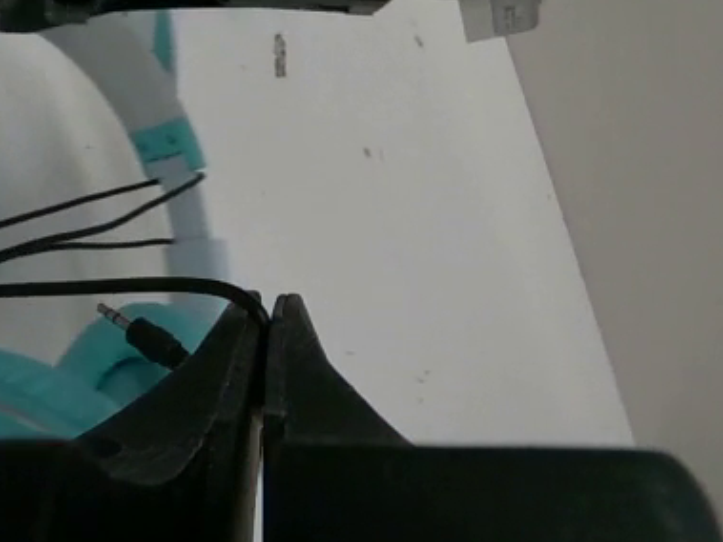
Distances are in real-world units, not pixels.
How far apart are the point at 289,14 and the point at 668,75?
35.3 centimetres

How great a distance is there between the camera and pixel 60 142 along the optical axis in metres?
0.363

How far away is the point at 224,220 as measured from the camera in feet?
1.446

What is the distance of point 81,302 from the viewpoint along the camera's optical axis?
0.367 m

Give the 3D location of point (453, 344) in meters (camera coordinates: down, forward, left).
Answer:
(0.057, 0.609, -0.071)

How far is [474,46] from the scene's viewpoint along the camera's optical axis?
67.8cm

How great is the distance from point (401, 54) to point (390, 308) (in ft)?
0.666

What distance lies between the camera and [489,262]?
2.170 feet

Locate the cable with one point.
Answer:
(52, 292)

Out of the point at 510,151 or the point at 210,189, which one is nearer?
the point at 210,189

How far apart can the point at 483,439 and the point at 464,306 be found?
0.359 feet

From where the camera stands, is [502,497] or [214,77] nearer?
[502,497]

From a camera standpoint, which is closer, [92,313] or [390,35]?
[92,313]

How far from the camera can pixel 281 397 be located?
9.1 cm

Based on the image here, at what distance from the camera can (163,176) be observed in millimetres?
289

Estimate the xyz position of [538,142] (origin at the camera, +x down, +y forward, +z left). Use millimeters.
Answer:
(-129, 752, -175)

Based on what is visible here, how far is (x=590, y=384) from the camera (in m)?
0.785

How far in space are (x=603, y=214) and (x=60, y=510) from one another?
0.765m
